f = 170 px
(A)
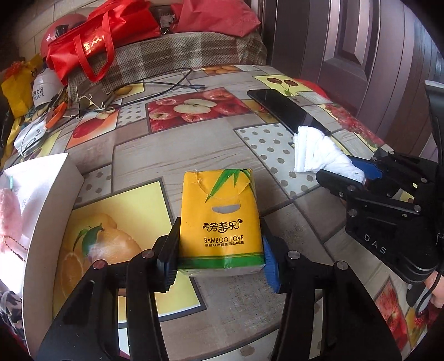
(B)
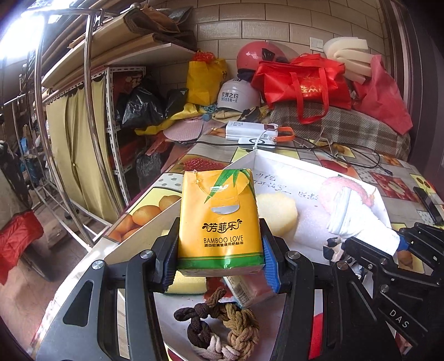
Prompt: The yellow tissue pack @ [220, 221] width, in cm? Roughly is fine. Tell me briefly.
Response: Looks like 5 cm.

